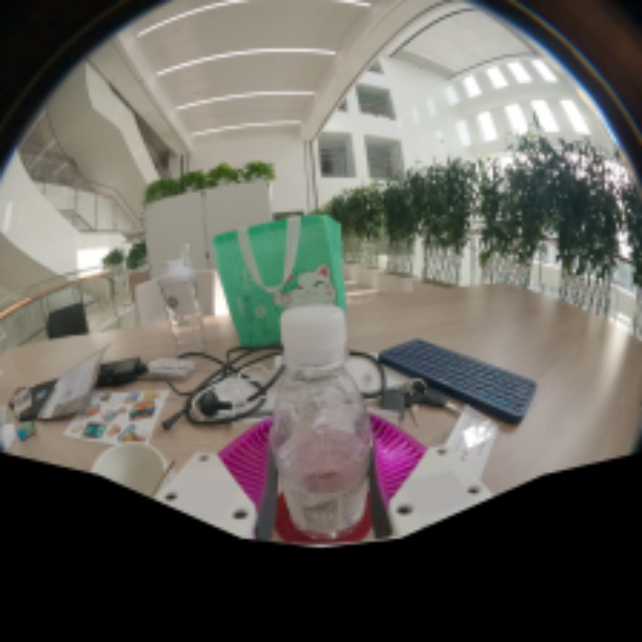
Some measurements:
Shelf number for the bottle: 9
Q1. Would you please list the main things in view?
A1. I can see a wooden table, clear bottles, a green bag, a dark keyboard, black cables, a sheet with colourful pictures, a white cup and green plants.

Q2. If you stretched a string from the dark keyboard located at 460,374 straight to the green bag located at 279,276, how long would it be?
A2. 36.0 cm

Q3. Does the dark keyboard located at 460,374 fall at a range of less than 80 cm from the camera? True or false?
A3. True

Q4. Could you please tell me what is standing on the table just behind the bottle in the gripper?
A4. A green bag with light handles

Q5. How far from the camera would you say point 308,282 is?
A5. 47.2 cm

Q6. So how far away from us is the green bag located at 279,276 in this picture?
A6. 46.5 cm

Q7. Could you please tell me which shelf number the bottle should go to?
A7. The bottle should go to shelf number 9.

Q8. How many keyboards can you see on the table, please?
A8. One keyboard

